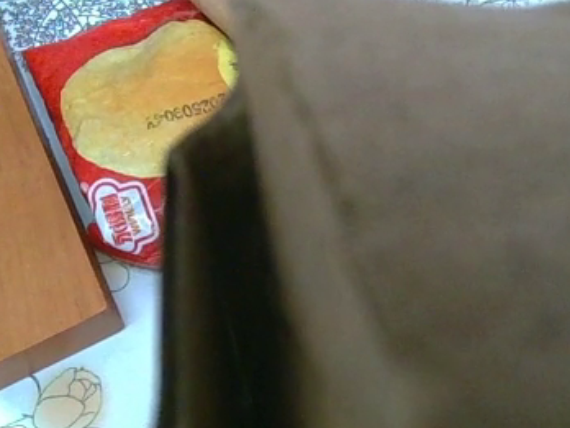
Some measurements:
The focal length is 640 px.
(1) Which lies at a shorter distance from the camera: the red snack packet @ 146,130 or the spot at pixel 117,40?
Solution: The red snack packet @ 146,130 is in front.
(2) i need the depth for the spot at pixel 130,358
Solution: About 16.8 cm from the camera.
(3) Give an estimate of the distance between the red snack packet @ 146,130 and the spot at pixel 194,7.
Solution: About 5.8 cm.
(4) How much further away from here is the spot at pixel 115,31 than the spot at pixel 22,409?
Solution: That's about 3.9 cm.
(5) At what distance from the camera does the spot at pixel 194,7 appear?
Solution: It's 20.5 cm away.
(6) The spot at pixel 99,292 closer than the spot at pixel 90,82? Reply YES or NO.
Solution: YES
